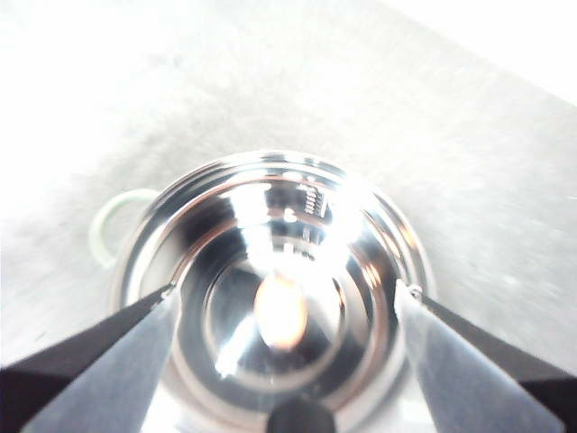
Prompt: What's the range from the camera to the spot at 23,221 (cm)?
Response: about 44.2 cm

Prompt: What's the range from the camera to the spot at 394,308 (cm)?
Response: about 12.1 cm

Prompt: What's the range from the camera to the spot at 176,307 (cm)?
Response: about 11.0 cm

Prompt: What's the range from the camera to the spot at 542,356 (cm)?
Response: about 40.0 cm

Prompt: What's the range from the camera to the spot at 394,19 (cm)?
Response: about 56.3 cm

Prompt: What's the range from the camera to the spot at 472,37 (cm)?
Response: about 55.3 cm

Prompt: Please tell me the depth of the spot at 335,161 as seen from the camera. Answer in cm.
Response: about 47.9 cm

